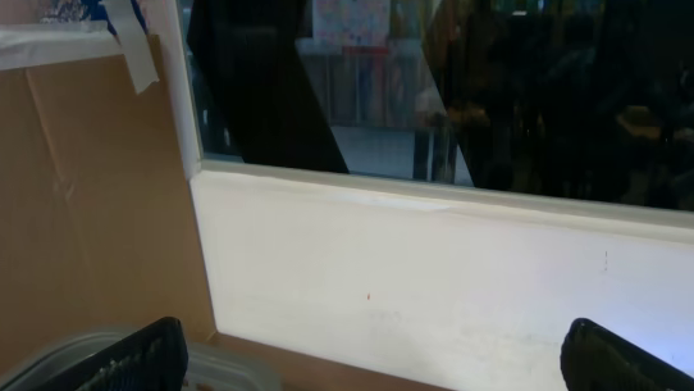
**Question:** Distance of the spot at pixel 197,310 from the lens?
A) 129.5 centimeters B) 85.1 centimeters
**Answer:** B) 85.1 centimeters

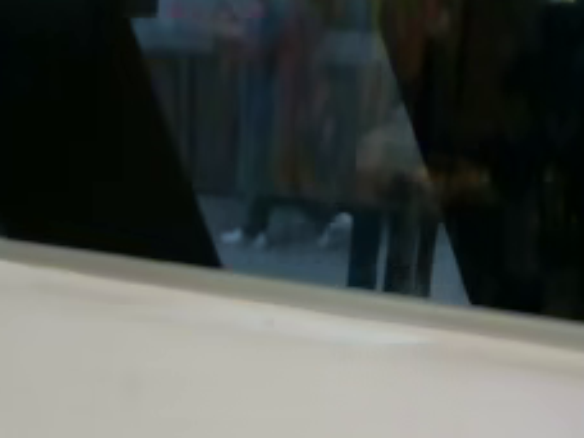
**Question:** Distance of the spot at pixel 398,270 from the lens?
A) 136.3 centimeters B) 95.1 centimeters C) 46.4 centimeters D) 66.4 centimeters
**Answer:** D) 66.4 centimeters

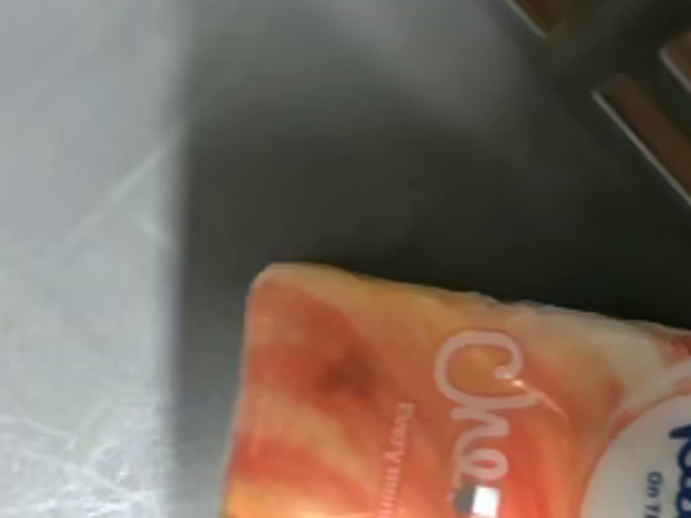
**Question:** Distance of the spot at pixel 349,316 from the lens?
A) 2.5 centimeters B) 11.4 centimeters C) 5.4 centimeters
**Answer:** B) 11.4 centimeters

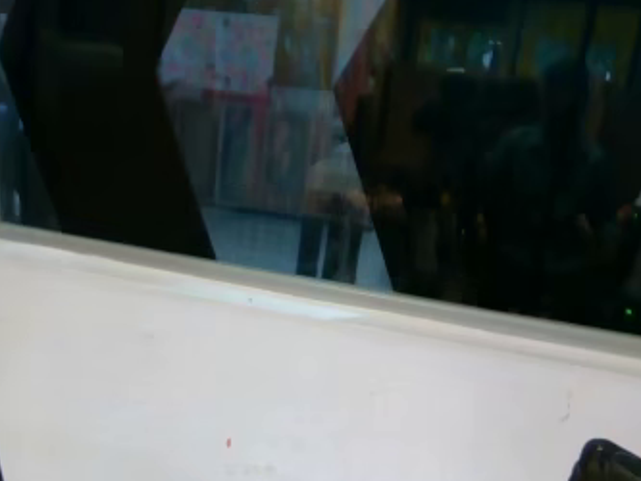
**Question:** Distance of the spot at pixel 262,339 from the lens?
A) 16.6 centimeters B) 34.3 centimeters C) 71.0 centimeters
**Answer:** C) 71.0 centimeters

